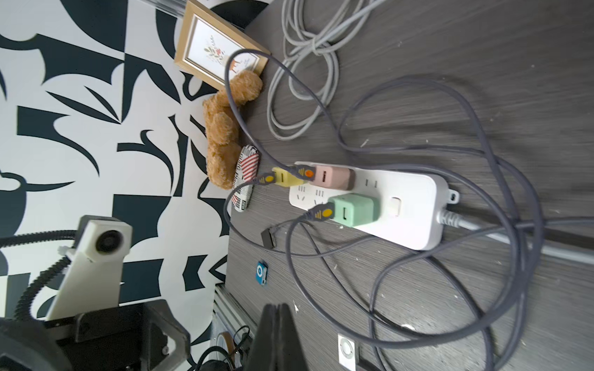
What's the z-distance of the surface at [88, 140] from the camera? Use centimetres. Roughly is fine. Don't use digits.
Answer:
Fifty-one centimetres
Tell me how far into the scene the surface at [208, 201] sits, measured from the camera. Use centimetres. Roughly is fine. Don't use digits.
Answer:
Seventy centimetres
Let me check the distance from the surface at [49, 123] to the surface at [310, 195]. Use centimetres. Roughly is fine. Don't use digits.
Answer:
Fifty-eight centimetres
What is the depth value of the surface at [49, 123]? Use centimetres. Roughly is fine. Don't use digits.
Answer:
Forty-seven centimetres
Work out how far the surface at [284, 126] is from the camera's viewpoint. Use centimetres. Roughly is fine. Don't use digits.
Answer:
Forty-seven centimetres
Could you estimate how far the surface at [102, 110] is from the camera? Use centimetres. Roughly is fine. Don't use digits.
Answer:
Fifty-two centimetres
